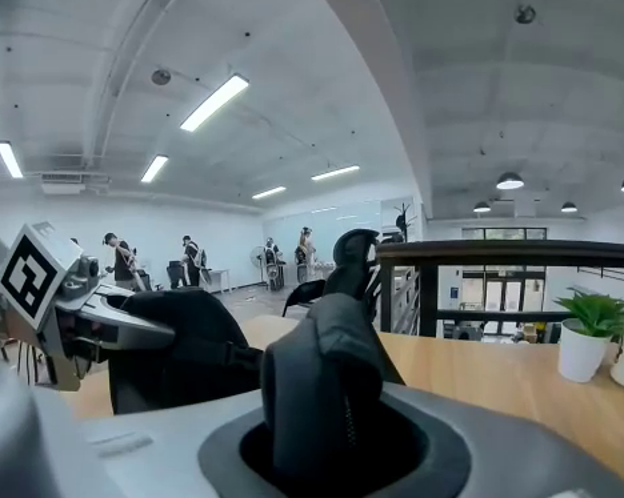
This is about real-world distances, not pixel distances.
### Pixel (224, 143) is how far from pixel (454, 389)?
5.4 metres

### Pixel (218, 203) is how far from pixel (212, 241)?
1.2 metres

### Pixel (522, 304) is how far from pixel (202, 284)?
11.4 metres

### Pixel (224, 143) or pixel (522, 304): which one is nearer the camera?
pixel (224, 143)

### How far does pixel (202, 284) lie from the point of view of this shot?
4.8 metres

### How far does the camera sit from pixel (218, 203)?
6.1 metres

